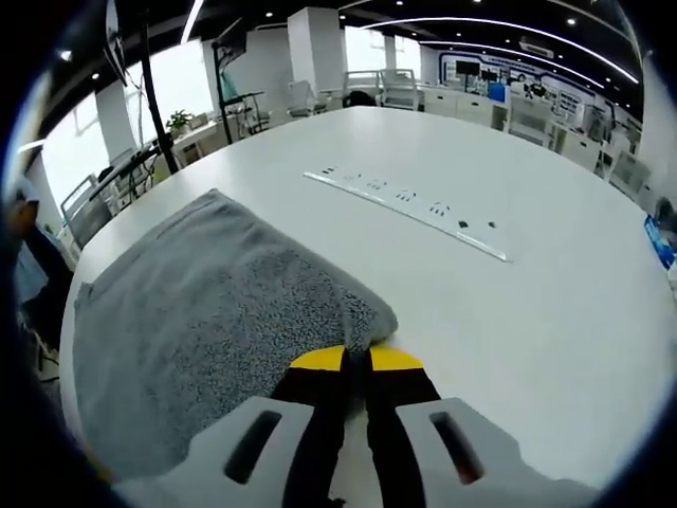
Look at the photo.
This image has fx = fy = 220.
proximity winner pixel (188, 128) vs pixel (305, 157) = pixel (305, 157)
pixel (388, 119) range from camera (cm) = 58.0
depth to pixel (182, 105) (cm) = 271.9
